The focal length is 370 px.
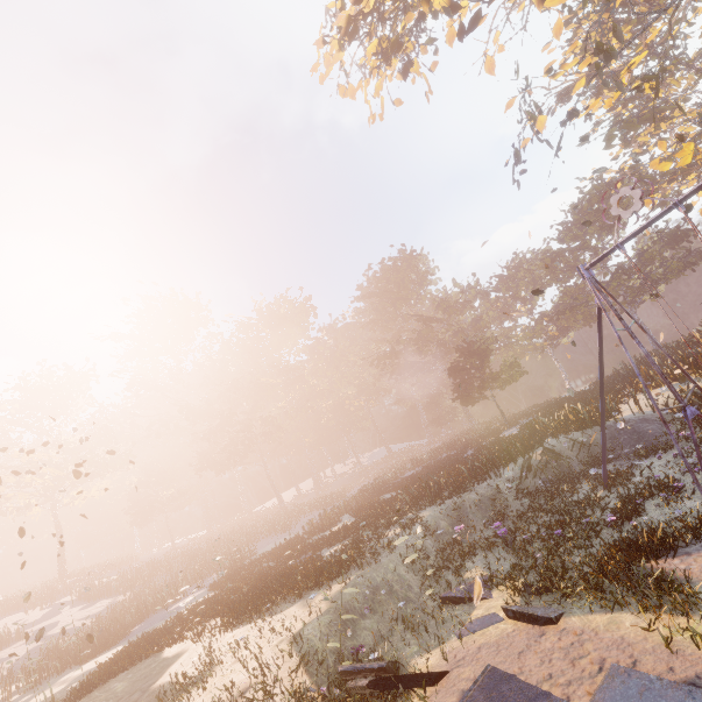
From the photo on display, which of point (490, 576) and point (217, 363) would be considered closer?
point (490, 576)

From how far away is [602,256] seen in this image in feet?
33.5

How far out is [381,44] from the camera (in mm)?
17859

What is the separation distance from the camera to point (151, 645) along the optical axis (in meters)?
14.6

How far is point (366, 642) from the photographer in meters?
9.31

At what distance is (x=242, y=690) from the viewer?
7924mm

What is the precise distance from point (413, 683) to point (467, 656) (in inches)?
46.1

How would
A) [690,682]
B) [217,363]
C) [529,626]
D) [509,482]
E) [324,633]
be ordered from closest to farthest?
[690,682]
[529,626]
[324,633]
[509,482]
[217,363]

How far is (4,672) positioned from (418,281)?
50.5 m

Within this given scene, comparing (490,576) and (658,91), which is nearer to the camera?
(490,576)

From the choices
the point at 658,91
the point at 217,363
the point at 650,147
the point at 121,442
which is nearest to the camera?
the point at 658,91

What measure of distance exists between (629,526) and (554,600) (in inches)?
121

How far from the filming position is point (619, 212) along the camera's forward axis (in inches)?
378

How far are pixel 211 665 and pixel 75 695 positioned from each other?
711 cm

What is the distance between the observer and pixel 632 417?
15341mm

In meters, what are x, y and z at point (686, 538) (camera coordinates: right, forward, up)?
(6.64, 7.49, -3.73)

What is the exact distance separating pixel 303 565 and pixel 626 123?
38.8 meters

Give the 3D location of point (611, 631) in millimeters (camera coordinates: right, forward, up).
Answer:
(4153, 5967, -4487)

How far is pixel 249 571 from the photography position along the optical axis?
71.3ft

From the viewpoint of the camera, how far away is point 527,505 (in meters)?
13.3

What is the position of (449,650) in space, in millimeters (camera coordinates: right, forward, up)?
(1982, 7436, -6031)

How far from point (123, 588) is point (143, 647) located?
84.2 feet

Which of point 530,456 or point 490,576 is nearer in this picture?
point 490,576
